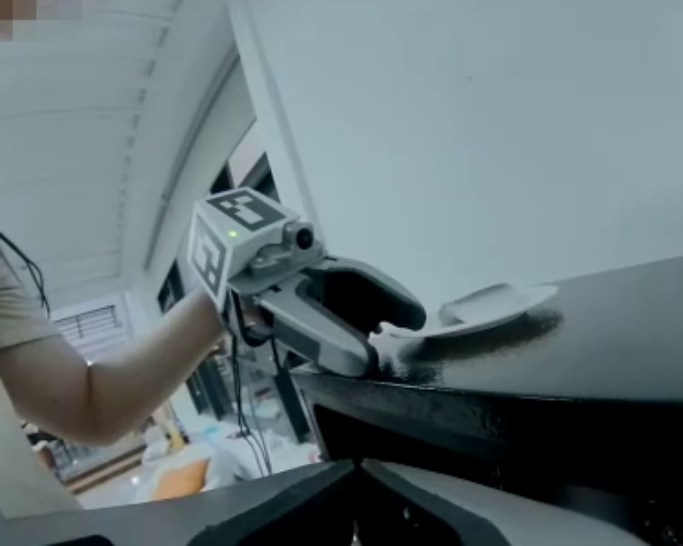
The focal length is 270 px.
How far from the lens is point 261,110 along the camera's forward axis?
847mm

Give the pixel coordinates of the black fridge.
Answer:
[672,348]

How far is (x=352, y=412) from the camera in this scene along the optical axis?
17.8cm

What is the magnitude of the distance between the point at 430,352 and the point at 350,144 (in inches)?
23.54

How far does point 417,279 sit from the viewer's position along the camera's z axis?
1.853 ft

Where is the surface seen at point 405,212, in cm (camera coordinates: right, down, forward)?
(13.0, -12.9, 57.0)

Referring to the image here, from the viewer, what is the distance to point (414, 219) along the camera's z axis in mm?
558

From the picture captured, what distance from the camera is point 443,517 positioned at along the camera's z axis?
5.5 centimetres

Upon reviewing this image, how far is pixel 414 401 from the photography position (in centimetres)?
12.3

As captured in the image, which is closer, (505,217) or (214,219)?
(214,219)

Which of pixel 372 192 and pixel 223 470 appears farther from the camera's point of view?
pixel 223 470

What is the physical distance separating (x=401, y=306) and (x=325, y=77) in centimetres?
71.3

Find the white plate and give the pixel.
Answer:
(499, 304)

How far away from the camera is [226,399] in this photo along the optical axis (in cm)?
260.2

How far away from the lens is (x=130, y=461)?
2551mm

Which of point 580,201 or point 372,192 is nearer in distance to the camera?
point 580,201

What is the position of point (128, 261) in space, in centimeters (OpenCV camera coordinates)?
(-293.2, -27.8, 337.7)

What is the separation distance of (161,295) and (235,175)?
8.068 ft

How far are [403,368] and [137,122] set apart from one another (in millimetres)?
2483
